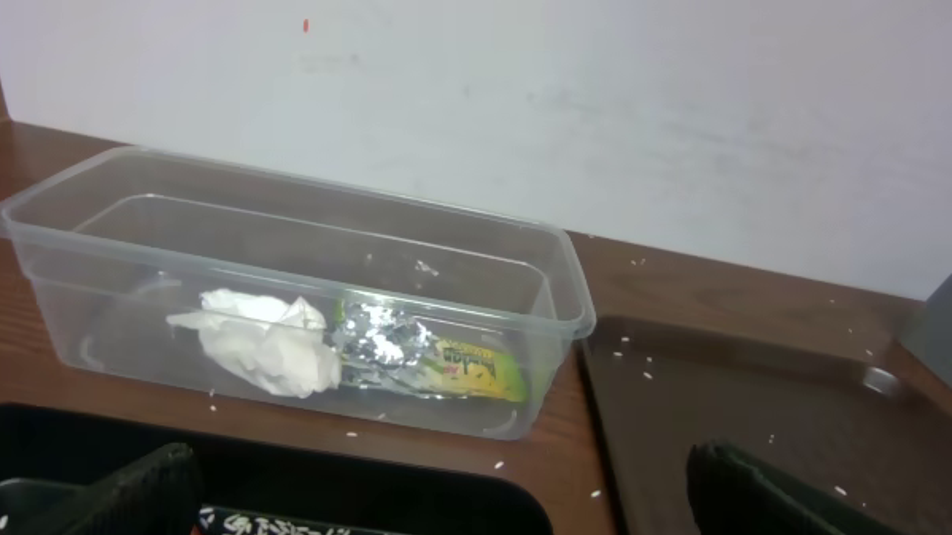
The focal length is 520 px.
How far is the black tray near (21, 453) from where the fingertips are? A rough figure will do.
25 centimetres

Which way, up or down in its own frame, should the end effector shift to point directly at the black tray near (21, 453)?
down

